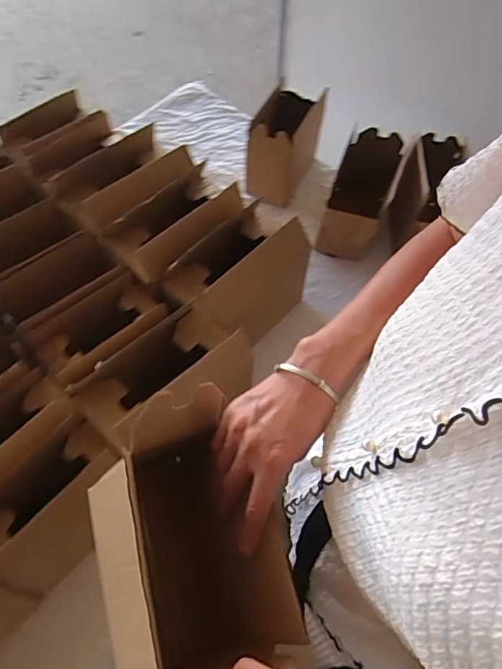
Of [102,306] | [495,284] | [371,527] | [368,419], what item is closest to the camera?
[495,284]

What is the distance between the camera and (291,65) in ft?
4.294

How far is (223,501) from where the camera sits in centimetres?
45.5

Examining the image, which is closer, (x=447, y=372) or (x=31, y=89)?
(x=447, y=372)

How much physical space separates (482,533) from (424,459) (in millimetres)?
55

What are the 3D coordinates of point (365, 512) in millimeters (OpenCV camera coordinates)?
(80, 124, 342)

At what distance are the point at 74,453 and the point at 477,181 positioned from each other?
22.96 inches

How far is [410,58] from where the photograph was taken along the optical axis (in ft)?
4.350

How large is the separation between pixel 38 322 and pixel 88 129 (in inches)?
17.46

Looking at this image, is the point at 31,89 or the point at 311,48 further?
the point at 31,89

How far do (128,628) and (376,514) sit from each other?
25.3 cm

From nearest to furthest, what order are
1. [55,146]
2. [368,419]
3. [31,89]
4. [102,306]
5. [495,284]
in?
[495,284], [368,419], [102,306], [55,146], [31,89]

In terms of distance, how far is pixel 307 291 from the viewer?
0.994 metres

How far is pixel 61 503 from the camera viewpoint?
2.054 feet

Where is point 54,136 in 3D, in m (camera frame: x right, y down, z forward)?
(-0.371, -0.374, 0.928)

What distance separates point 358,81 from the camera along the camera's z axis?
4.410 ft

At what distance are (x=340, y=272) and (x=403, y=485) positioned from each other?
756 millimetres

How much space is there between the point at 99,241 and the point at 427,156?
2.128ft

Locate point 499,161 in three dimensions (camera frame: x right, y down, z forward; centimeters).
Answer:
(17.5, -12.2, 34.5)

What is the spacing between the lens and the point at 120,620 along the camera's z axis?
450 millimetres

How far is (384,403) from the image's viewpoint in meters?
0.344

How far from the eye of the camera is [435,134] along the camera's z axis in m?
0.965

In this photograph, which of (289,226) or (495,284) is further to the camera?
(289,226)
